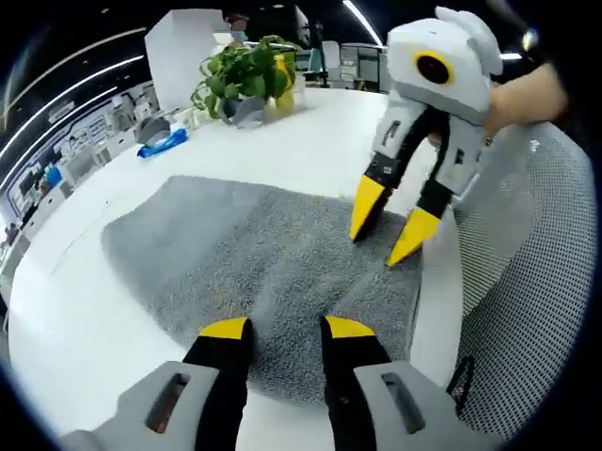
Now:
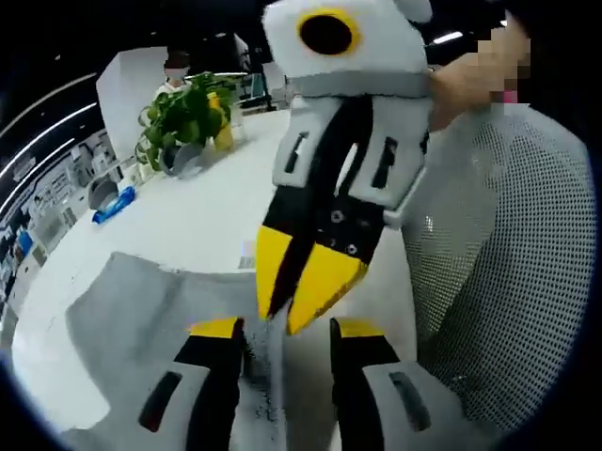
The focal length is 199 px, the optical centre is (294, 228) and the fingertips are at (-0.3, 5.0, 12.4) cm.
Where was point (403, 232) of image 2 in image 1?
[455, 214]
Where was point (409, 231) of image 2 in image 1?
[460, 214]
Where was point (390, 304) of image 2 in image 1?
[440, 269]
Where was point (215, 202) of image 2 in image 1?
[281, 151]
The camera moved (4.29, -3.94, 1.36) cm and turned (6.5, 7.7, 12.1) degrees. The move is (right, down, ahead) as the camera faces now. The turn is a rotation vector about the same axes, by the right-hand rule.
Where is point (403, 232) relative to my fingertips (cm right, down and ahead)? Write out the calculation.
Same point in image 1: (455, 214)
Lens distortion: too large to triangulate
Depth by eye ≈ 21.5 cm
Right of the camera ≈ 13.2 cm
Down from the camera ≈ 0.5 cm
Offset = (right, down, depth) - fingertips = (13.2, 0.5, 21.5) - (-0.3, 5.0, 12.4) = (13.5, -4.5, 9.1) cm
Between the fingers? no
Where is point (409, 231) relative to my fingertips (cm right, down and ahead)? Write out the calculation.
Same point in image 1: (460, 214)
Lens distortion: too large to triangulate
Depth by eye ≈ 20.6 cm
Right of the camera ≈ 13.5 cm
Down from the camera ≈ 0.4 cm
Offset = (right, down, depth) - fingertips = (13.5, 0.4, 20.6) - (-0.3, 5.0, 12.4) = (13.8, -4.6, 8.2) cm
Between the fingers? no
